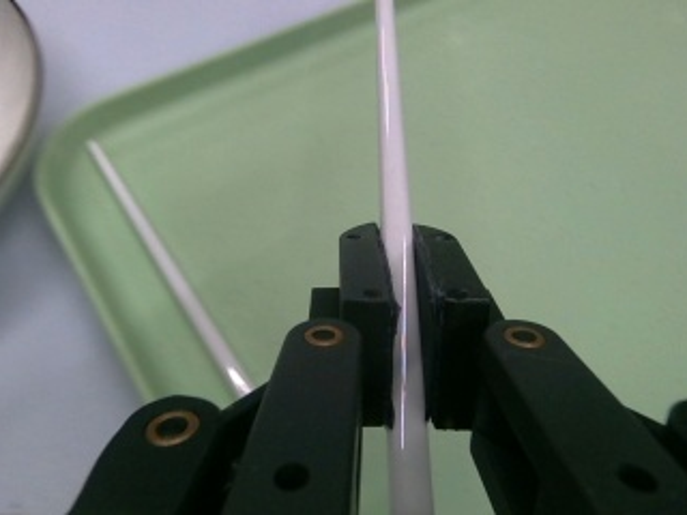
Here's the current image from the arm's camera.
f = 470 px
How far back from the lens is the spot at (110,155)? In mm, please. Tell me briefly.
Answer: About 172 mm from the camera.
Less than 300 mm from the camera: is that where the spot at (39,200) is?
Answer: Yes.
Relative to the camera, is the spot at (20,410) nearer than the spot at (299,46)?
Answer: Yes.
Camera-wise, the spot at (288,59) or the spot at (125,400), which is closer? Answer in a sentence.
Answer: The nearer one is the spot at (125,400).
the depth at the spot at (447,376)? In mm, please. Answer in a sentence.
Answer: It's 80 mm away.
Please determine how far apart the spot at (299,46) and the spot at (20,410) are. In mm, please. Tell me briefly.
Answer: About 171 mm apart.
